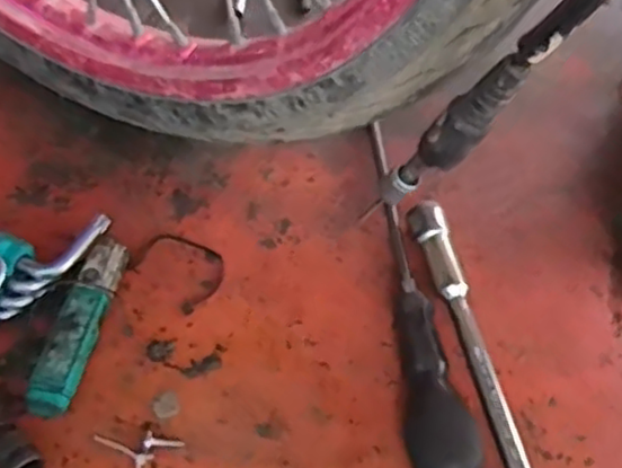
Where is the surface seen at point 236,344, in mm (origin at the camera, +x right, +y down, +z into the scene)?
(-42, 62, 430)

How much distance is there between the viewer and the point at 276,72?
0.407 meters

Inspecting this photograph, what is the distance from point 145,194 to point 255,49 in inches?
4.71

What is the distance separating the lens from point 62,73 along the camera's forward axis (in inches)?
19.51

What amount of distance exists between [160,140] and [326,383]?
0.663 feet

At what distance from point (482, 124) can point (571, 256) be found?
7.71 inches

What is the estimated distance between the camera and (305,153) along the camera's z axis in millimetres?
503

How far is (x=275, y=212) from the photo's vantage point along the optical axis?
478mm

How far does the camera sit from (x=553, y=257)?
0.464 m

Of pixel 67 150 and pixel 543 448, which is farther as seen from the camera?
pixel 67 150

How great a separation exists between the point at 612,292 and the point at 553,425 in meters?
0.094

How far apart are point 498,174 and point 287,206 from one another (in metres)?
0.137

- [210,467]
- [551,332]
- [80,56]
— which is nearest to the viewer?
[210,467]

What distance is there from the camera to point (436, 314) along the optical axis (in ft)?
1.426

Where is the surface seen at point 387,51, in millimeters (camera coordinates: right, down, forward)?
(35, -85, 361)

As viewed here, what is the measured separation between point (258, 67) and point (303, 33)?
0.033 m

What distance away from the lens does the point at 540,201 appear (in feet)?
1.592

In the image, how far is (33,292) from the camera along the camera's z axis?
423 mm

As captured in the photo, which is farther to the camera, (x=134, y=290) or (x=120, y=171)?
(x=120, y=171)

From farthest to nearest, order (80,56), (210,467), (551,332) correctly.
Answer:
(80,56) > (551,332) > (210,467)

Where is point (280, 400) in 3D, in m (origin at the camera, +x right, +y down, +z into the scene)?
(-0.017, 0.089, 0.411)

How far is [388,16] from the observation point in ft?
1.143

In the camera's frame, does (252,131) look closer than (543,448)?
No
